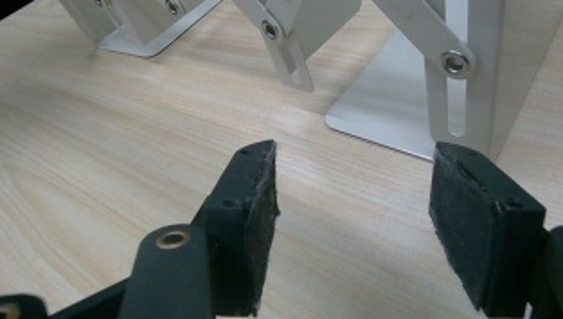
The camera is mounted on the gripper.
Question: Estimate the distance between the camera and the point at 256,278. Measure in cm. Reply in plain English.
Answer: It's about 8.0 centimeters away.

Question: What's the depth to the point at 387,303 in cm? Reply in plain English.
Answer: Maybe 13.4 centimeters.

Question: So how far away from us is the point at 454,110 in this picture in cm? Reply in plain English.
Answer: 14.0 centimeters, roughly.

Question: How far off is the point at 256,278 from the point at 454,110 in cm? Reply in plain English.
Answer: That's roughly 10.1 centimeters.

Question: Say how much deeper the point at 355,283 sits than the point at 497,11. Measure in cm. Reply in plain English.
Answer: About 4.5 centimeters further away.

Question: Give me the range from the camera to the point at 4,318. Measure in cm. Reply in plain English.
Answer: About 5.7 centimeters from the camera.

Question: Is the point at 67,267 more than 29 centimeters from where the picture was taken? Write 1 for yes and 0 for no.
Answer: 0

